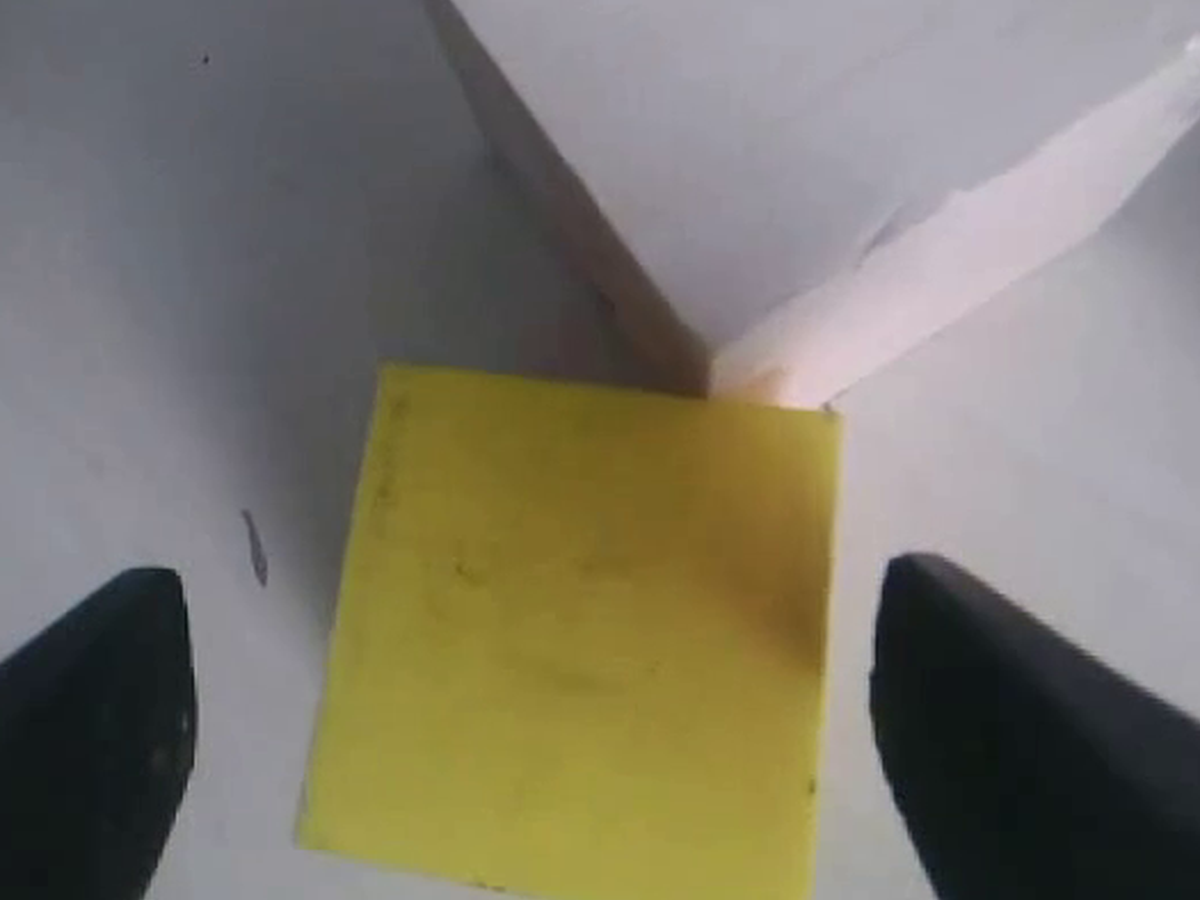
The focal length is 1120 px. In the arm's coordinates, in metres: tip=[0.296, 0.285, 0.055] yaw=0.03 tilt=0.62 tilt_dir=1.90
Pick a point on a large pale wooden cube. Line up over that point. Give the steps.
Large pale wooden cube: pixel (821, 78)
Going straight down, the gripper lands at: (554, 643)
Error right in the picture ≈ 0.032 m
Error up in the picture ≈ 0.062 m
Picture right, in the arm's axes = (cos(yaw), sin(yaw)) = (cos(0.03), sin(0.03)) = (1.000, 0.030)
Picture up, in the arm's axes = (-sin(yaw), cos(yaw)) = (-0.030, 1.000)
Move = error right * picture right + error up * picture up = 0.032 * (1.000, 0.030) + 0.062 * (-0.030, 1.000) = (0.030, 0.063) m
Target = tip + move = (0.296, 0.285) + (0.030, 0.063) = (0.326, 0.348) m
Length of the move = sqrt(0.030^2 + 0.063^2) = 0.070 m
Lined up already (within 0.02 m)? 0.070 >= 0.02, so no
